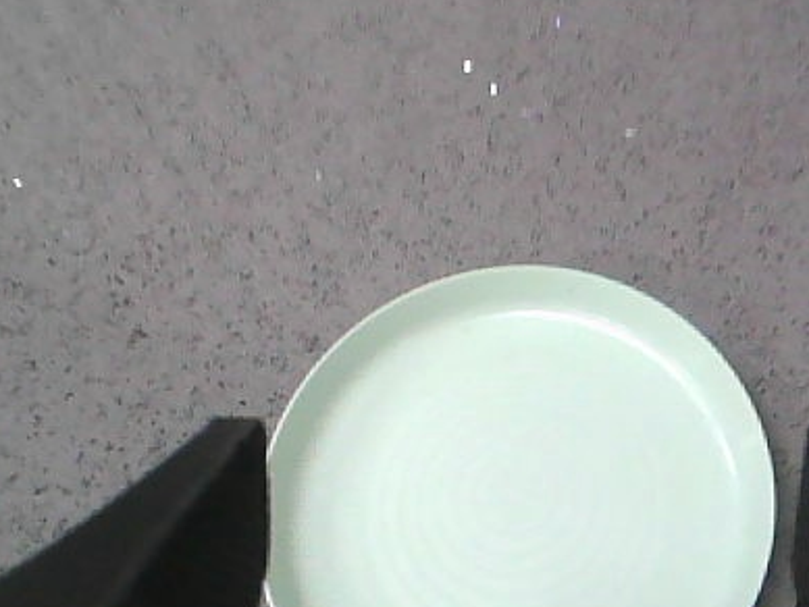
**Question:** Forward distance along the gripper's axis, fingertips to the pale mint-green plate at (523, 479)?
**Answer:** 0.239 m.

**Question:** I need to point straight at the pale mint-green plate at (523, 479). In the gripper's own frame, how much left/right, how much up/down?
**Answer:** 0.004 m to the left, 0.162 m down.

